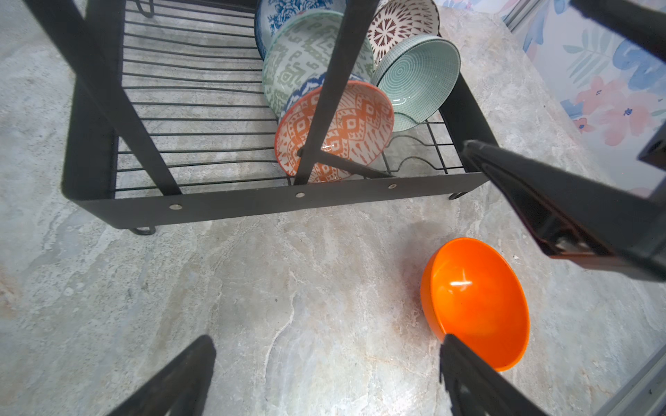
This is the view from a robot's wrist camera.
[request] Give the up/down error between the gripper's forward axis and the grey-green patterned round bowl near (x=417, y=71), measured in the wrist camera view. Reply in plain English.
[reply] In the eye-in-hand camera, the up/down gap between the gripper's aim and the grey-green patterned round bowl near (x=417, y=71) is 10.5 cm up.
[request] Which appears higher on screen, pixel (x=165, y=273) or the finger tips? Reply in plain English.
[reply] In the camera image, pixel (x=165, y=273) appears higher than the finger tips.
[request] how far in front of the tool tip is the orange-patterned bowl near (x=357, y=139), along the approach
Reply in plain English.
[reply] Measured along the approach axis, the fingertips are short of the orange-patterned bowl near (x=357, y=139) by 21.3 cm.
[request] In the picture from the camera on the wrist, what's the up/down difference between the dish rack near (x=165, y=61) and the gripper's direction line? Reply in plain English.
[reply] Aligning the fingers with the dish rack near (x=165, y=61), as seen in the wrist camera, takes a vertical move of 11.4 cm up.
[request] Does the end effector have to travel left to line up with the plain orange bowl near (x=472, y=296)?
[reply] no
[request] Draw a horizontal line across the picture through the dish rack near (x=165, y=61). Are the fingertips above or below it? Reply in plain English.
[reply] In the picture, the fingertips are below the dish rack near (x=165, y=61).
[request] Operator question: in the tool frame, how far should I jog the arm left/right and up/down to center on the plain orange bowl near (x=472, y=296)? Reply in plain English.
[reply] In the gripper's own frame, pointing the fingers straight at the plain orange bowl near (x=472, y=296) calls for a shift of 16.2 cm right and 10.4 cm down.
